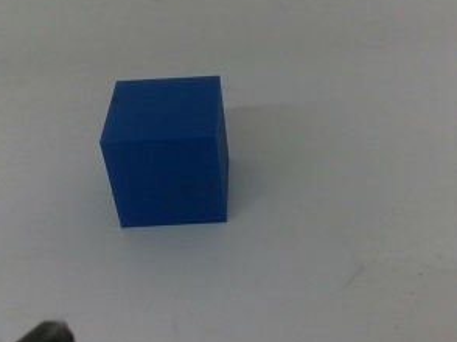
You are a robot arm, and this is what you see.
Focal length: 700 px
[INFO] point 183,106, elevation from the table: 51 mm
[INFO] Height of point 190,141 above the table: 49 mm
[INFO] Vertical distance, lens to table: 221 mm
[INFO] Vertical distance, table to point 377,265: 0 mm
